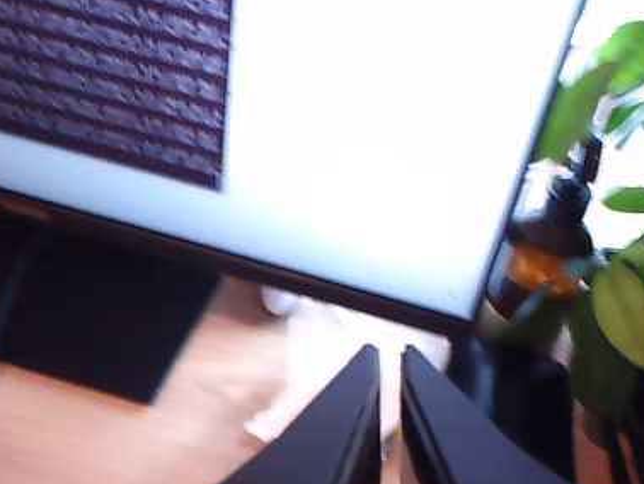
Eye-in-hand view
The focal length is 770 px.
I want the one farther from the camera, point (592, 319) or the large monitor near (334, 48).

Point (592, 319)

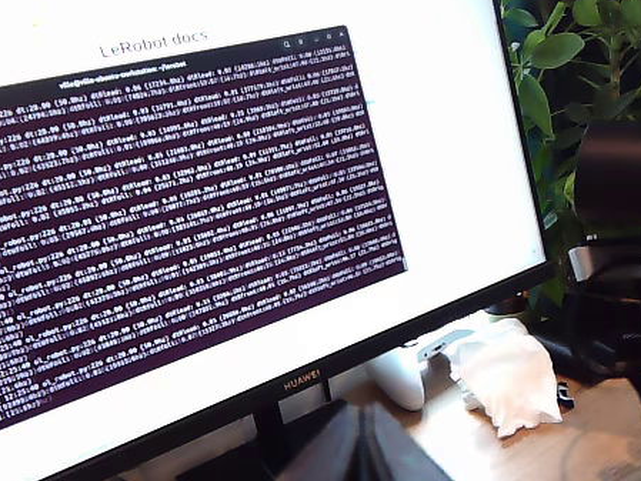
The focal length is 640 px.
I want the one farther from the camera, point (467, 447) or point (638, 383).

Point (467, 447)

